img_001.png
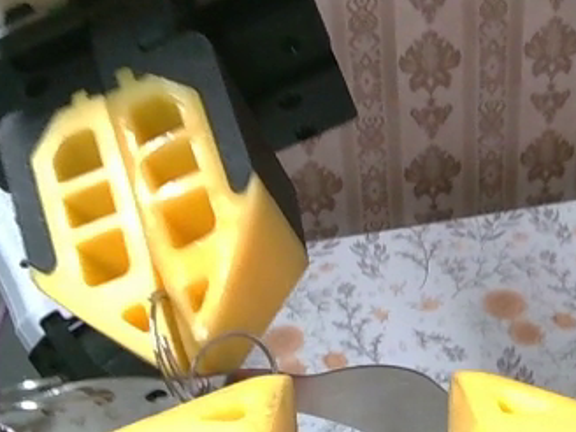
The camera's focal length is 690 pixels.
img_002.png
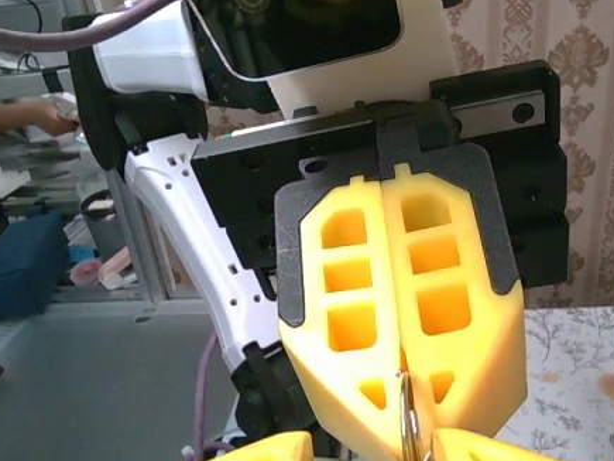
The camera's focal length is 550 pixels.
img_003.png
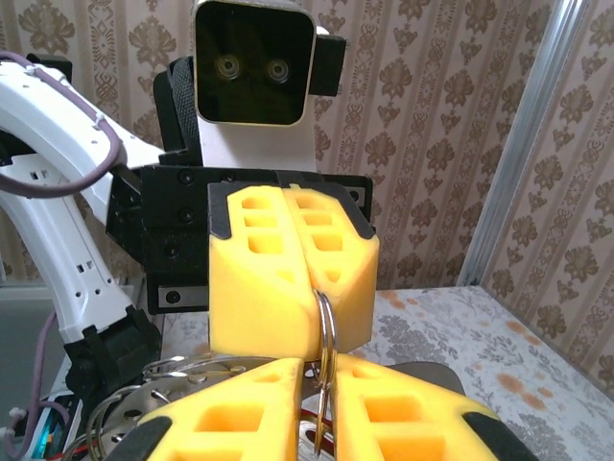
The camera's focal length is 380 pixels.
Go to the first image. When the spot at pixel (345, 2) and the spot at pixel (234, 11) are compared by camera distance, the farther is the spot at pixel (345, 2).
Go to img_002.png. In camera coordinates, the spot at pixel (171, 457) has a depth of 0.541 m.
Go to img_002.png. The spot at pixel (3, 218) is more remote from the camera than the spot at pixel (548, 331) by 0.548 m.
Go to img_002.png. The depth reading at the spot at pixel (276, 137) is 0.151 m.
